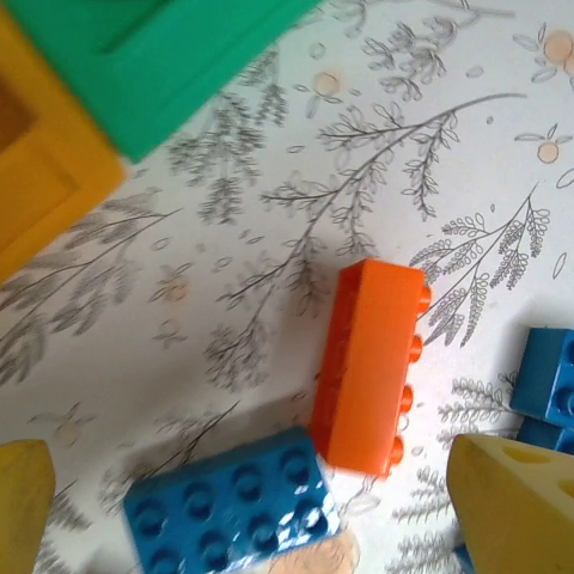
To line up with the gripper, the yellow-orange bin at 30,156 should be shifted sideways, as seen in the image, to the right.
Sliding the yellow-orange bin at 30,156 over to the red-orange block at 382,298 would move it in the image in this vertical direction: down.
direction to move the yellow-orange bin at 30,156 to reach the red-orange block at 382,298, left or right: right
